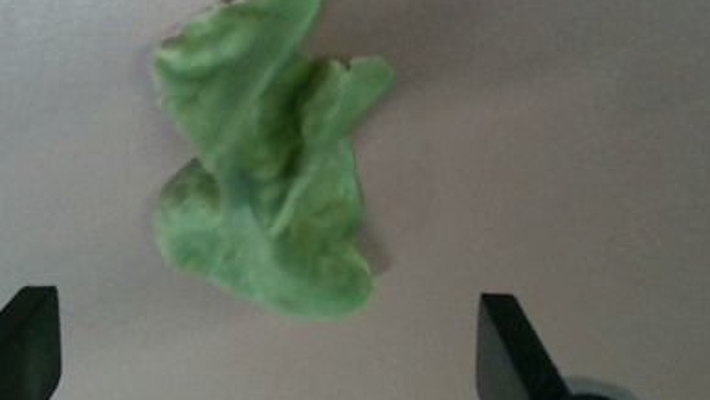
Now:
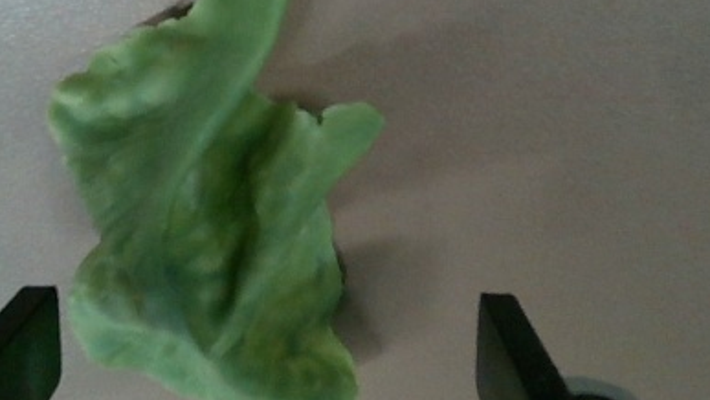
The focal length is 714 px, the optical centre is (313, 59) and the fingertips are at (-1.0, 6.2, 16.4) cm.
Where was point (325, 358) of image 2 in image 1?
[348, 262]
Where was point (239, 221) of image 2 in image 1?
[289, 141]
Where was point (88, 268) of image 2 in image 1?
[173, 186]
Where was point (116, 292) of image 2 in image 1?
[196, 198]
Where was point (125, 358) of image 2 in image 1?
[195, 263]
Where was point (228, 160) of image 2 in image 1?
[280, 100]
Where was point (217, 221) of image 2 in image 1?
[273, 143]
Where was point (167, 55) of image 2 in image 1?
[239, 23]
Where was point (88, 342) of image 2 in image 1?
[167, 248]
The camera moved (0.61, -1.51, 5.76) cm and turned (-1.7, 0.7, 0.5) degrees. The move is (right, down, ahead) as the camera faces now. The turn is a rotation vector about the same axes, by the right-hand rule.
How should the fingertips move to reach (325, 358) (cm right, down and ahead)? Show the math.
Match in image 1: (348, 262)
Lens distortion: small
With the camera's turn undone = (348, 262) rotated by (1.7, -0.7, -0.5) degrees = (341, 239)
Disparity in y = 239 - 358 = -119 px
Pixels from centre = 239 - 59 = 180 px
Depth = (focal length * move down - pixels from centre * move ahead) / disparity = (714 * (-1.51) - 180 * 5.76) / (-119) = (-1078.14 - 1036.8) / (-119) = -2114.94 / (-119) = 17.8 cm
Right of the camera = (x - centre x) * depth / focal length = (325 - 313) * 17.8 / 714 = 0.3 cm
Down from the camera = (y - centre y) * depth / focal length = (358 - 59) * 17.8 / 714 = 7.5 cm
From the fingertips = (right, down, depth) - fingertips = (0.3, 7.5, 17.8) - (-1.0, 6.2, 16.4) = (1.3, 1.3, 1.4) cm
Would the fingertips close on that exact spot? maybe
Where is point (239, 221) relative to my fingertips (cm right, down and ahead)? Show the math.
Match in image 1: (289, 141)
Lens distortion: small
With the camera's turn undone = (289, 141) rotated by (1.7, -0.7, -0.5) degrees = (281, 120)
Disparity in y = 120 - 221 = -101 px
Pixels from centre = 120 - 59 = 61 px
Depth = (focal length * move down - pixels from centre * move ahead) / disparity = (714 * (-1.51) - 61 * 5.76) / (-101) = (-1078.14 - 351.36) / (-101) = -1429.5 / (-101) = 14.2 cm
Right of the camera = (x - centre x) * depth / focal length = (239 - 313) * 14.2 / 714 = -1.5 cm
Down from the camera = (y - centre y) * depth / focal length = (221 - 59) * 14.2 / 714 = 3.2 cm
From the fingertips = (right, down, depth) - fingertips = (-1.5, 3.2, 14.2) - (-1.0, 6.2, 16.4) = (-0.5, -3.0, -2.2) cm
Would the fingertips close on that exact spot? no
